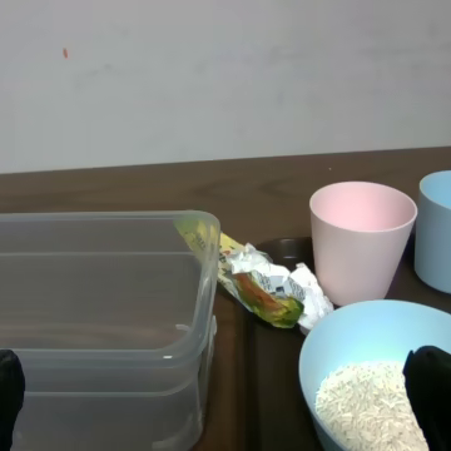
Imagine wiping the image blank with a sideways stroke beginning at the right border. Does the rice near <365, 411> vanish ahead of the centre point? yes
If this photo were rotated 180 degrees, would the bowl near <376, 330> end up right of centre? no
